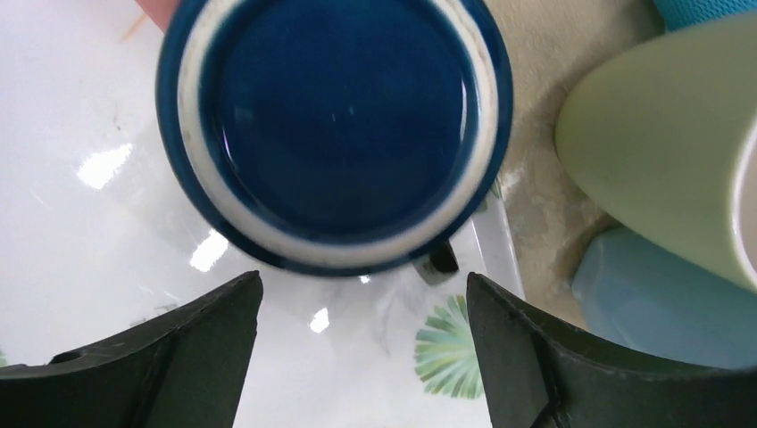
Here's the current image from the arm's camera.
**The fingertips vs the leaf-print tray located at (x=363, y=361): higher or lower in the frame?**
higher

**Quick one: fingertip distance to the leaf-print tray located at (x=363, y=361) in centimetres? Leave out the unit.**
7.9

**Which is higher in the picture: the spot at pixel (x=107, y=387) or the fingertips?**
the fingertips

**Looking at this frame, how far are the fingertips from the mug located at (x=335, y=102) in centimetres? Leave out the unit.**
8.1

